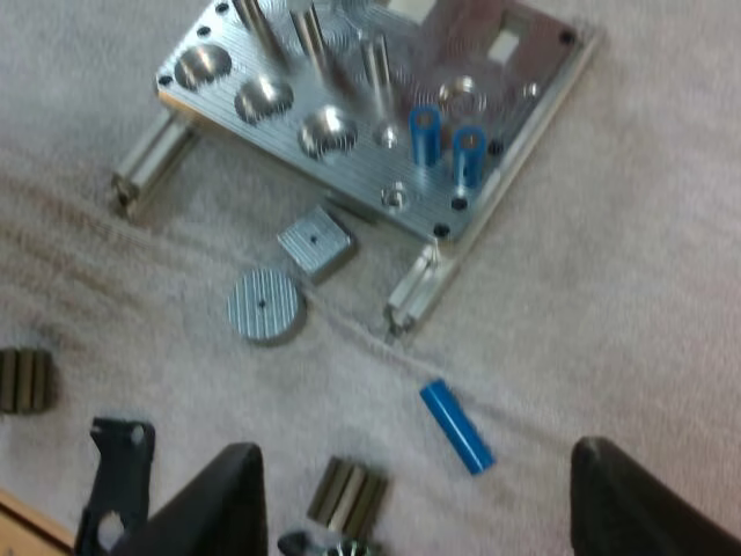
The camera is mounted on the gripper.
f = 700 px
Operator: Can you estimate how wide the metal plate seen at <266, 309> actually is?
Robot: 4.8 cm
